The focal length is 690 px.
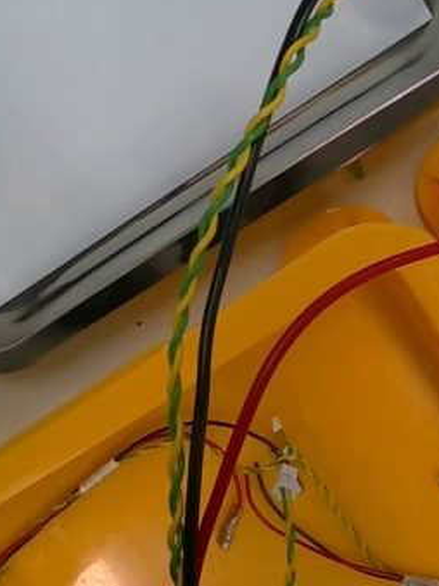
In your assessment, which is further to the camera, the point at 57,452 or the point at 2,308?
the point at 2,308

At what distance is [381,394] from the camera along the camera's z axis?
29.9 centimetres

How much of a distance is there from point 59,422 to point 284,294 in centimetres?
9.0

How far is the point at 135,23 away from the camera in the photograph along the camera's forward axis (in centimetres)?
25.4

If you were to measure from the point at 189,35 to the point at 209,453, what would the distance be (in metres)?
0.18

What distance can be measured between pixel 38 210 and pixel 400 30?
156mm

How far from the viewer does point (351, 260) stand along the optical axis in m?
0.22

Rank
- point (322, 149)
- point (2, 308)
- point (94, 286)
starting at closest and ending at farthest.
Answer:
1. point (322, 149)
2. point (94, 286)
3. point (2, 308)

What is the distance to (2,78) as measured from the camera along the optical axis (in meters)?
0.26

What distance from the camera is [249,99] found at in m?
0.26

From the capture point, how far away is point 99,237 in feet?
0.92

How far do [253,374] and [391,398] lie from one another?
0.199 feet

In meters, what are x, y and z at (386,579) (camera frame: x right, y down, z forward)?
(0.079, 0.136, 0.329)

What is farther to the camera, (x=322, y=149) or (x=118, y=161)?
(x=118, y=161)

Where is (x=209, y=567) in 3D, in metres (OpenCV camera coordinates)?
(-0.005, 0.132, 0.329)

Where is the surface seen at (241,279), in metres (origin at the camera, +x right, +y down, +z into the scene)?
(0.009, -0.006, 0.291)

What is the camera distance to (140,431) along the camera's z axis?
0.31m

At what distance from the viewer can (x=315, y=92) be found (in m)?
0.26

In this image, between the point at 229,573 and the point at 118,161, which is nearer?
the point at 118,161

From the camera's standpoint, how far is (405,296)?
0.734ft

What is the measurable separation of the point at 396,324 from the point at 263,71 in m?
0.12

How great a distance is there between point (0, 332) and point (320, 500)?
162mm

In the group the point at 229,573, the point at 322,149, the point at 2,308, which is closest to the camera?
the point at 322,149
